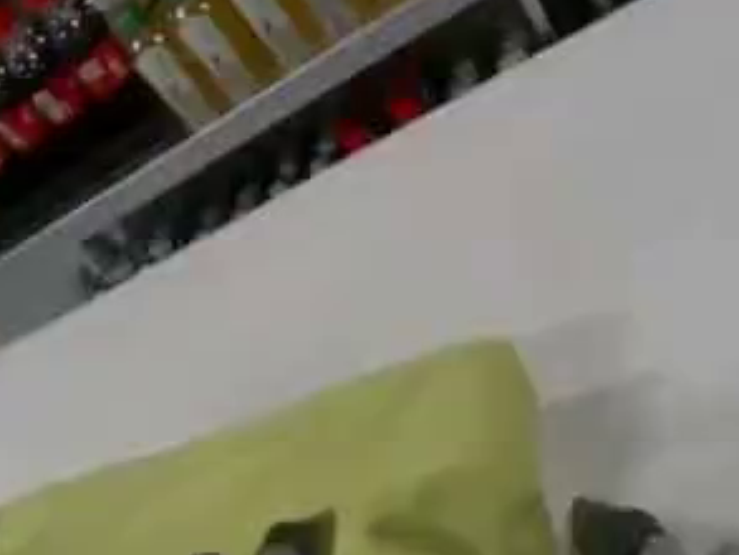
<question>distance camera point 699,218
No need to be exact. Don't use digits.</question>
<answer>Twenty-nine centimetres.</answer>
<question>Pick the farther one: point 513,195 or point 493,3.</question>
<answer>Point 493,3.</answer>
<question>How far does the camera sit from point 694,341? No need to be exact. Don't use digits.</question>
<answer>Twenty-five centimetres.</answer>
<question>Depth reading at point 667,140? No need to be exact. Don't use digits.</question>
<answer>Thirty-four centimetres.</answer>
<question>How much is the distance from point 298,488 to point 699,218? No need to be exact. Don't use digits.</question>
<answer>Seventeen centimetres.</answer>
